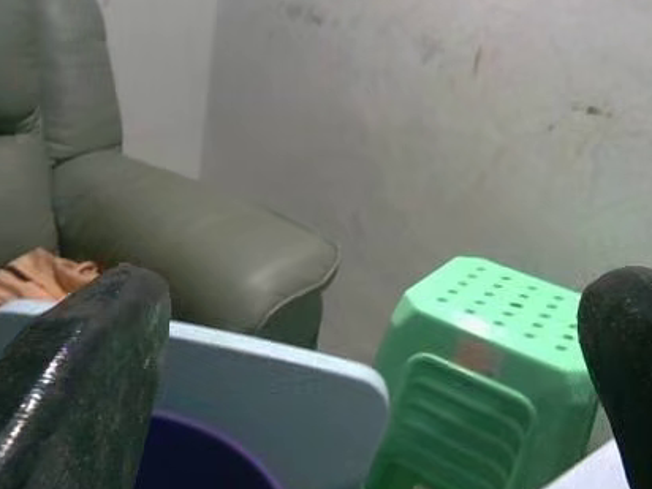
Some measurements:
Prompt: What's the camera's distance to point (489,447), in centimeters?
Response: ~81.2 centimetres

Prompt: Distance from camera to point (597,83): does it exceed 200 centimetres?
Response: No

Prompt: Work out how far point (109,434) is from the camera's viewpoint. Measure in centimeters.
Response: ~7.4 centimetres

Prompt: What is the distance between the camera and point (43,353), in centimeters?
Response: ~6.7 centimetres

